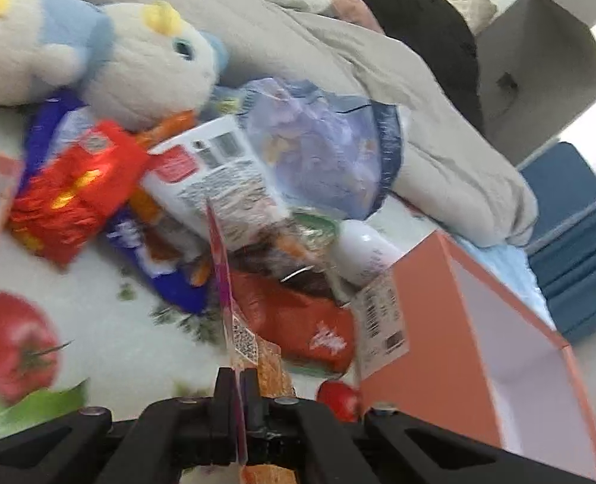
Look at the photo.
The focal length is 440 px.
For this image, determine the depth of pixel column 87, row 239. [meters] Answer: 0.247
Compare pixel column 151, row 208 with pixel column 487, row 15: which one is closer to the camera? Answer: pixel column 151, row 208
What's the spatial distance between pixel column 484, row 54 and pixel column 151, row 208? [meters] Answer: 2.189
